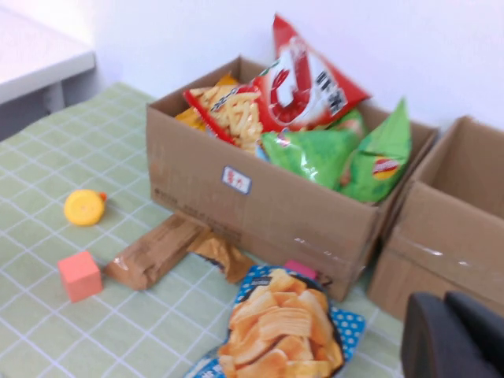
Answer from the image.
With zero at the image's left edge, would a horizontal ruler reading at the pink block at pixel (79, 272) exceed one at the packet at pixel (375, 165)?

no

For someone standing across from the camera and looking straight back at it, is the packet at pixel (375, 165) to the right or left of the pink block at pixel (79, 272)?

left

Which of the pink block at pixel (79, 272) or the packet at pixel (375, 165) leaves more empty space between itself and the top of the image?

the pink block

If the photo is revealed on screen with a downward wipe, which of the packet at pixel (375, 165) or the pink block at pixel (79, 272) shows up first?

the packet

